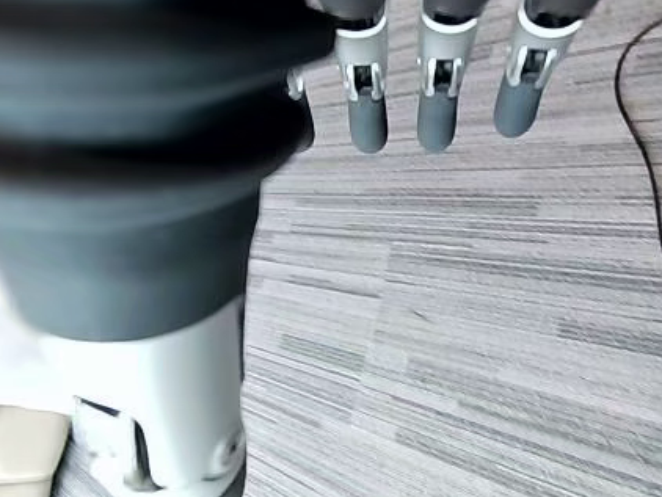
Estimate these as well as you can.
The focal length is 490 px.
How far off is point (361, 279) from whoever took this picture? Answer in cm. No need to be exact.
82 cm

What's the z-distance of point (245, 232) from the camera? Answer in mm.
79 mm

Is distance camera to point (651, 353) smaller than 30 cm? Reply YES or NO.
NO

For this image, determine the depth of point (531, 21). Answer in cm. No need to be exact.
13 cm

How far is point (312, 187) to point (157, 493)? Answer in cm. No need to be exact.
86 cm

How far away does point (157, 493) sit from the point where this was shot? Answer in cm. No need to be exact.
10 cm

